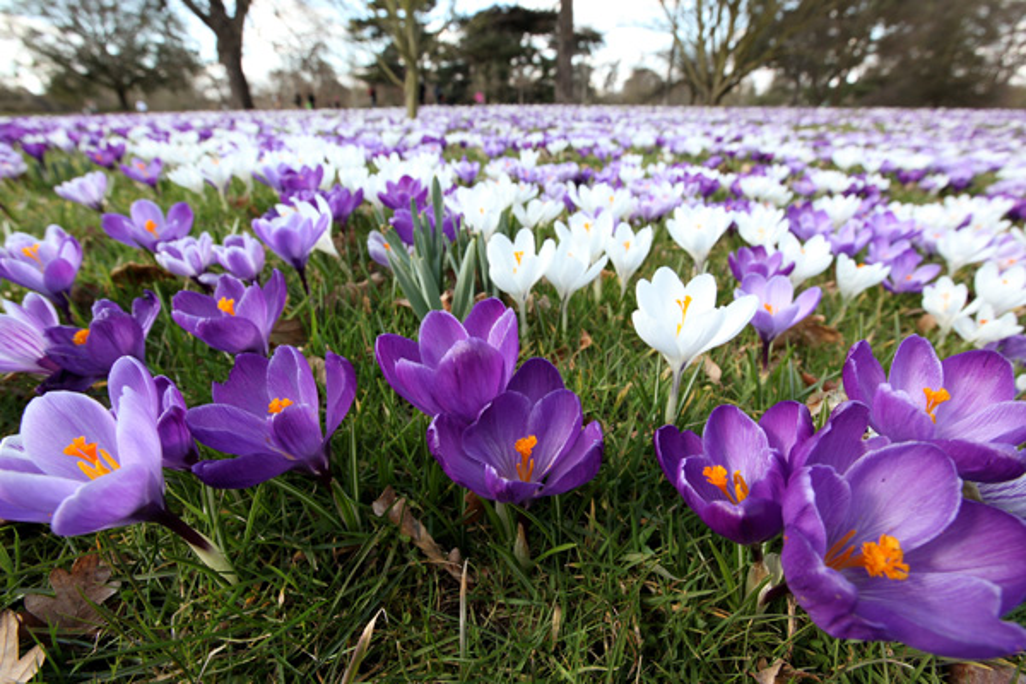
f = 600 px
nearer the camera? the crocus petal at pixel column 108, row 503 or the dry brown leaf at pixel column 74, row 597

crocus petal

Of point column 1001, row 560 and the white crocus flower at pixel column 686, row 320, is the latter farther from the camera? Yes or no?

Yes

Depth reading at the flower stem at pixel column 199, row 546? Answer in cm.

20.3

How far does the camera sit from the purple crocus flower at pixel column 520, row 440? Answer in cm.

20.5

